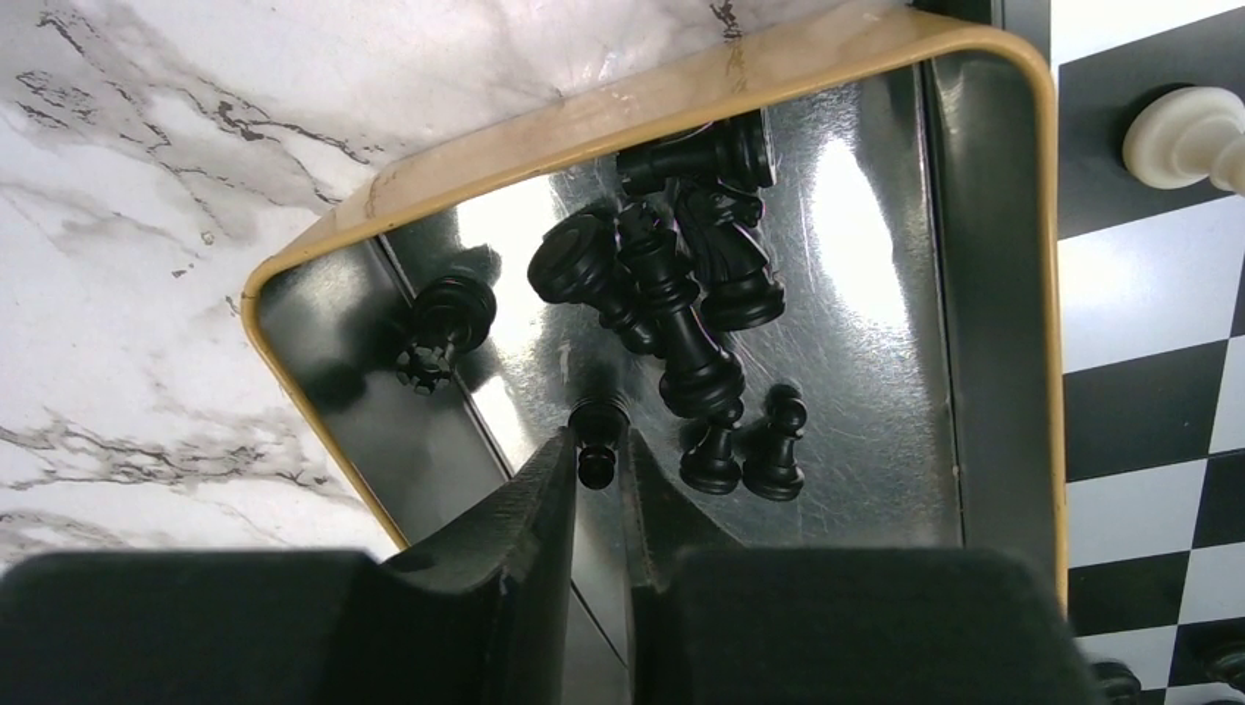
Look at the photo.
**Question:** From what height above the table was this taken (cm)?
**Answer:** 13

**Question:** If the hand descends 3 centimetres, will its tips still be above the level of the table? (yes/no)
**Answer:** no

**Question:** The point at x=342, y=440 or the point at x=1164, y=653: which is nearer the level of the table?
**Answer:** point at x=1164, y=653

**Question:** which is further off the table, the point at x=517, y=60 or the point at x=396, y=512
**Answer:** point at x=396, y=512

